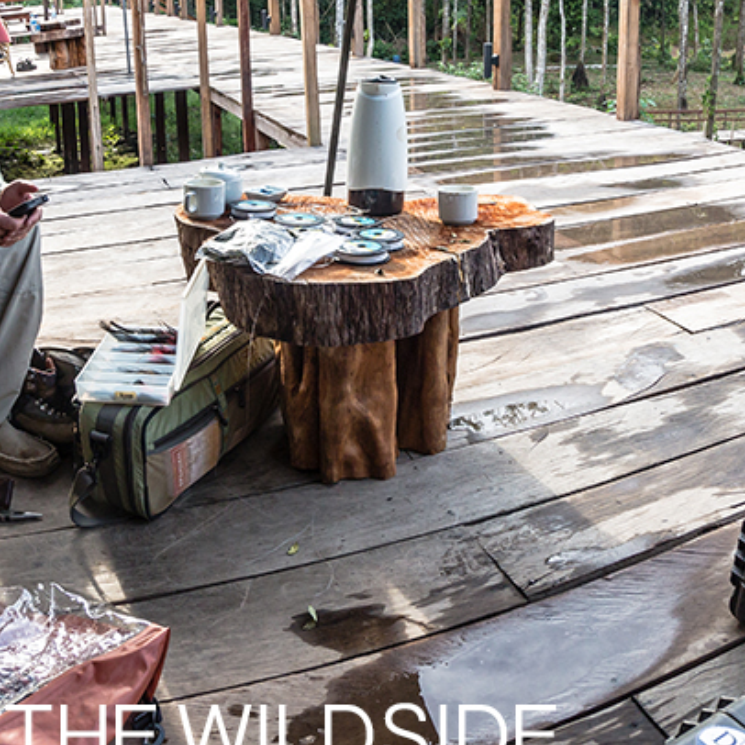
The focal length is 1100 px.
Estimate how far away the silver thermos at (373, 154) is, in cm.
260.4
